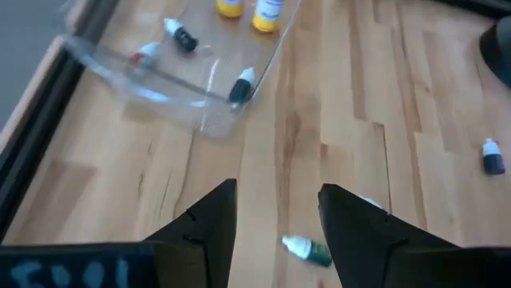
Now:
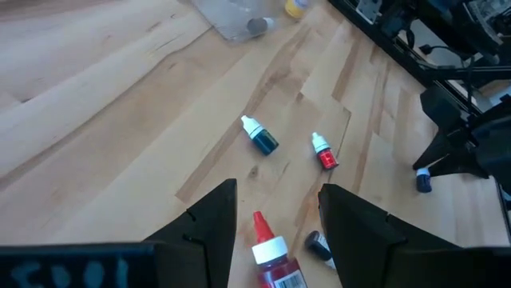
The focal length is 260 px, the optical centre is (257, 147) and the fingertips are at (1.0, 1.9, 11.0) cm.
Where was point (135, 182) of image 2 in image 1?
out of view
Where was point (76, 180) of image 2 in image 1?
out of view
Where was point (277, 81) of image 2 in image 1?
[292, 150]
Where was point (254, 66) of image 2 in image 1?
[261, 147]
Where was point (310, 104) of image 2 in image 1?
[337, 151]
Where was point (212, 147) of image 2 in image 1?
out of view
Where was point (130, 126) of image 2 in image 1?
out of view
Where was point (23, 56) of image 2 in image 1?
out of view
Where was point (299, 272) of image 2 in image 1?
out of view
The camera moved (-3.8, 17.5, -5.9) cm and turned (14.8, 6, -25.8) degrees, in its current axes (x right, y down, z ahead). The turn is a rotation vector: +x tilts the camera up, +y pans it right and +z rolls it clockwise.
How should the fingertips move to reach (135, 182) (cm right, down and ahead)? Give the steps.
Match in image 1: out of view, so can't triangulate
Depth by eye ≈ 19.7 cm
Right of the camera ≈ -9.4 cm
Down from the camera ≈ 2.6 cm
Offset = (right, down, depth) - fingertips = (-9.4, 2.6, 19.7) - (1.0, 1.9, 11.0) = (-10.4, 0.7, 8.7) cm
Between the fingers? no
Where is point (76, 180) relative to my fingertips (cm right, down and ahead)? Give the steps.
Match in image 1: out of view, so can't triangulate
Depth by eye ≈ 17.8 cm
Right of the camera ≈ -12.6 cm
Down from the camera ≈ 2.3 cm
Offset = (right, down, depth) - fingertips = (-12.6, 2.3, 17.8) - (1.0, 1.9, 11.0) = (-13.6, 0.4, 6.8) cm
Between the fingers? no
